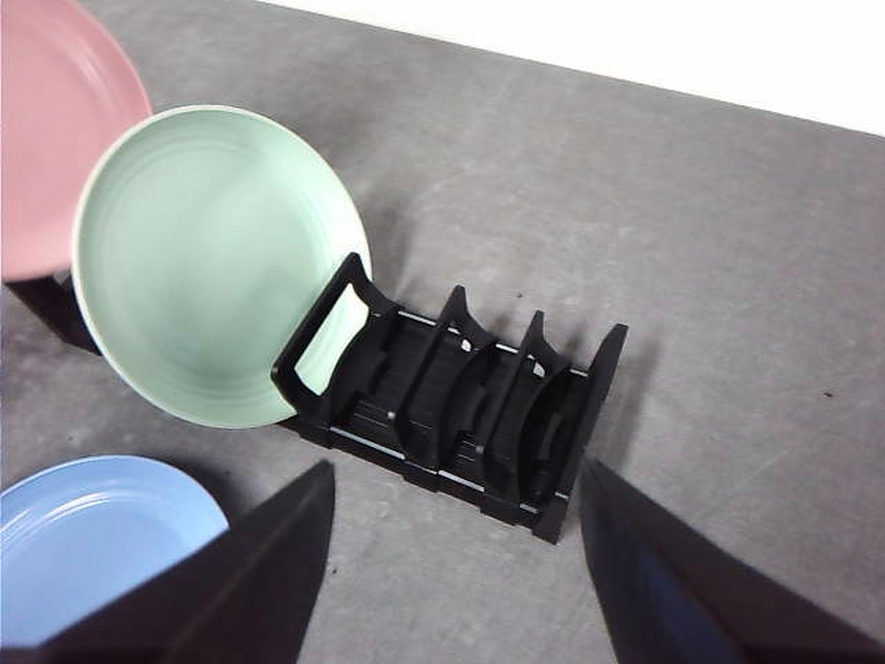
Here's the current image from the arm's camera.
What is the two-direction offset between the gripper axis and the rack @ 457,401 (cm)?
In the gripper frame, pointing the fingers straight at the rack @ 457,401 calls for a shift of 0.2 centimetres to the right and 12.5 centimetres down.

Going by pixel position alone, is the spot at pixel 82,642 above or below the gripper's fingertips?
The spot at pixel 82,642 appears below the gripper's fingertips in the image.

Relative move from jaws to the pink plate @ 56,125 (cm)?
26.2 centimetres to the left, 4.9 centimetres up and 32.8 centimetres forward in the gripper frame.

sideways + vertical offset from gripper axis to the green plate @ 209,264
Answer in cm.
The in-plane displacement from the gripper axis to the green plate @ 209,264 amounts to 15.8 centimetres to the left and 3.5 centimetres down.

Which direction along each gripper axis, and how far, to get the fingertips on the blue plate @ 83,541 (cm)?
It needs 23.2 centimetres to the left, 19.3 centimetres down and 21.4 centimetres forward.

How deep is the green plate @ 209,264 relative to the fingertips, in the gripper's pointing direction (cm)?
Around 28.8 centimetres forward.

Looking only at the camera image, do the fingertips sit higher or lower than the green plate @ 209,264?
In the camera image, the fingertips appear lower than the green plate @ 209,264.

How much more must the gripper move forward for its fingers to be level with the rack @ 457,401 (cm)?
26.9 centimetres in the pointing direction.

